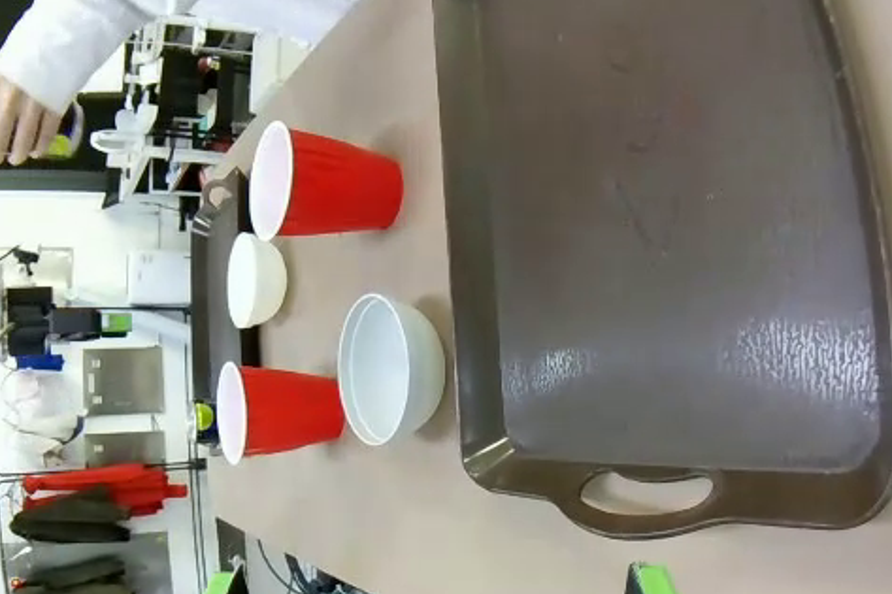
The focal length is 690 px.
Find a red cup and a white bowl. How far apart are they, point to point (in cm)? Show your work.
Red cup: pixel (315, 183), depth ≈ 49.7 cm
White bowl: pixel (257, 278), depth ≈ 74.5 cm
Offset across the image ≈ 10.8 cm
Depth offset = 74.5 - 49.7 = 24.8 cm
Total distance = √(offset across the image² + depth offset²) = √(10.8² + 24.8²) = 27.0 cm
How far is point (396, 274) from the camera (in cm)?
56.6
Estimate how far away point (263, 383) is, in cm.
61.4
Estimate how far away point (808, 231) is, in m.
0.26
